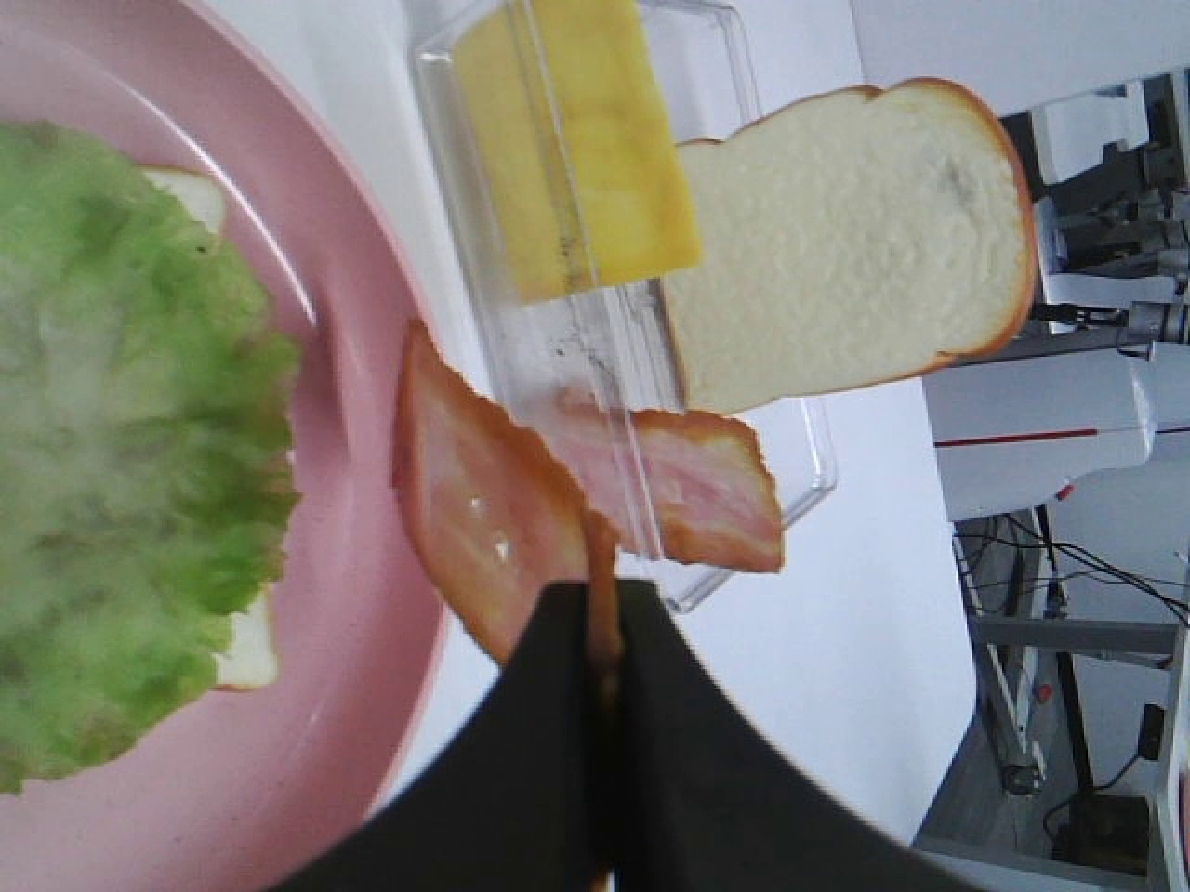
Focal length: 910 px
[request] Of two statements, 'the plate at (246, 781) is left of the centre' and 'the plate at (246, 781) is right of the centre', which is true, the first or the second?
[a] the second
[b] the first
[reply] b
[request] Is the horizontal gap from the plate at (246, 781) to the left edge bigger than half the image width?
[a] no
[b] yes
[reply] a
